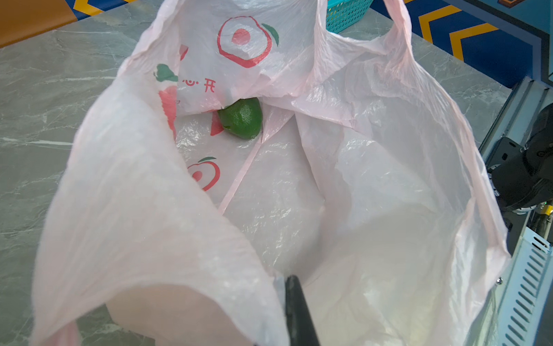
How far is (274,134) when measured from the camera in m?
0.355

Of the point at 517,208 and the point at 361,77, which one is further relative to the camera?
the point at 517,208

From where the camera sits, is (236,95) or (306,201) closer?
(236,95)

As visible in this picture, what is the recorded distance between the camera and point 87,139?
9.7 cm

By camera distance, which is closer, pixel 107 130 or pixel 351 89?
pixel 107 130

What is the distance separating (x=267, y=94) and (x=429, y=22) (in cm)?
52.0

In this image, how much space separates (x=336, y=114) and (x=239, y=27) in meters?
0.136

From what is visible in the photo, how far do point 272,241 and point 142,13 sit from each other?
52.2 centimetres

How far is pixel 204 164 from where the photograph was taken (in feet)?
1.091

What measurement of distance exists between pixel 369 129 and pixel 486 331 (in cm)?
25.2

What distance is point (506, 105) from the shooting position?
0.420 metres

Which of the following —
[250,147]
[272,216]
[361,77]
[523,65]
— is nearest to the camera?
[361,77]

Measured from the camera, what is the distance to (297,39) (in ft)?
0.752

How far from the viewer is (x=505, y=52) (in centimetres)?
46.0

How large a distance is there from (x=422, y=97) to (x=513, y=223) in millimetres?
282

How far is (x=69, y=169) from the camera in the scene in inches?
3.69

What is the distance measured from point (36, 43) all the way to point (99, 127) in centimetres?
53.6

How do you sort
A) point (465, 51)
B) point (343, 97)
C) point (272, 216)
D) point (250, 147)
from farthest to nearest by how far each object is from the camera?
point (465, 51) → point (250, 147) → point (272, 216) → point (343, 97)

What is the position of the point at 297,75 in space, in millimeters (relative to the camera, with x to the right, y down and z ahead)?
(24, -103, 254)

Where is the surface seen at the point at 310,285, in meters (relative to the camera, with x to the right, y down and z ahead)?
(0.039, 0.117, 0.269)

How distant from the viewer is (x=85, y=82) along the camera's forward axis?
0.398m

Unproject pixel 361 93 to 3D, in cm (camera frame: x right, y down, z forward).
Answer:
(9.0, -7.9, 23.9)

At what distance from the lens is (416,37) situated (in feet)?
1.650
